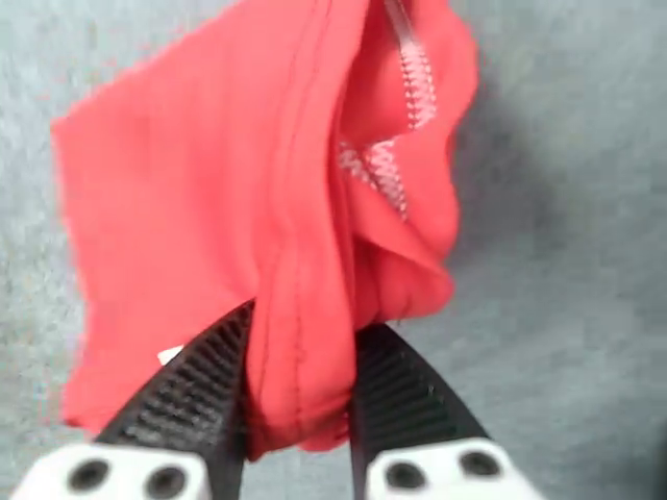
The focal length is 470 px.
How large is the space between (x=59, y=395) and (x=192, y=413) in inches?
7.09

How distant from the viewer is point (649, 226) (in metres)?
0.180

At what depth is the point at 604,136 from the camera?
7.16 inches

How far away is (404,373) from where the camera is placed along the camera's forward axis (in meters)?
0.102

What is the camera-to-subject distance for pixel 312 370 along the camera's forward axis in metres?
0.102

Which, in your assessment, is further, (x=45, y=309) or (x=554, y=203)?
(x=45, y=309)

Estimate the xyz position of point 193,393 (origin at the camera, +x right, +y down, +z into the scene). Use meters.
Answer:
(-0.026, 0.029, 0.093)

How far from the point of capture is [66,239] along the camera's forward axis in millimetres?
227

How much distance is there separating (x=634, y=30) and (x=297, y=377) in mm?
181

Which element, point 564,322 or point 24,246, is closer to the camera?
point 564,322

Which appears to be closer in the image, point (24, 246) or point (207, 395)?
point (207, 395)

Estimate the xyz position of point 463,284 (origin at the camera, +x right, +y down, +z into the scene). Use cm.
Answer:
(5.5, 1.6, 19.3)

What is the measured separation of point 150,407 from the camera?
8.8 cm

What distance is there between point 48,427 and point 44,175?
0.401 feet

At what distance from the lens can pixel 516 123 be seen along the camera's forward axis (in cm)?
18.8

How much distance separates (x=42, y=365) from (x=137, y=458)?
7.58 inches

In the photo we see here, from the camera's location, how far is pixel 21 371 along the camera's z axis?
9.17 inches
